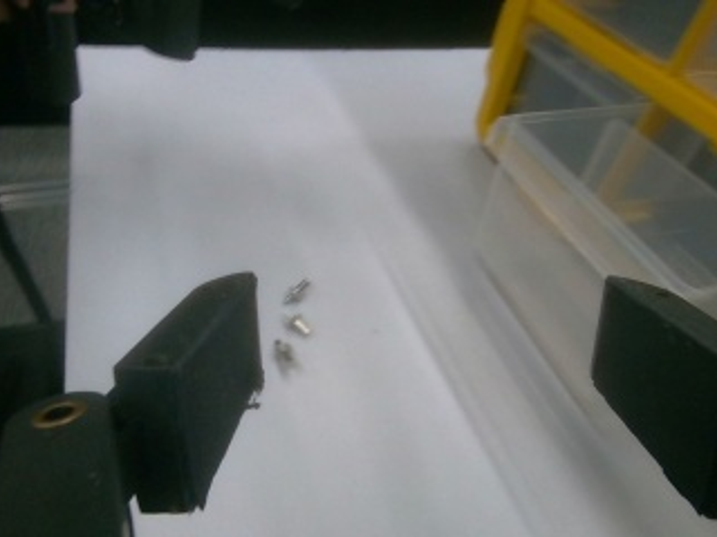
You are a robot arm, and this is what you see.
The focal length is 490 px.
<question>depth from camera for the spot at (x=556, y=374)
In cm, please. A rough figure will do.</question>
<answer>25cm</answer>
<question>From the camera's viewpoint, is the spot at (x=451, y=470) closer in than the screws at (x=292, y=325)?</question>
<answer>yes</answer>
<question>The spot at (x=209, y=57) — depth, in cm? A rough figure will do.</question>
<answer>45cm</answer>
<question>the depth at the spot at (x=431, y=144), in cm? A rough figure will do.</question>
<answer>40cm</answer>
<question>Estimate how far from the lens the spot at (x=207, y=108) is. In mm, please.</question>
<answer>392mm</answer>
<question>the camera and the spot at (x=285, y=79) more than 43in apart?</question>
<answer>no</answer>
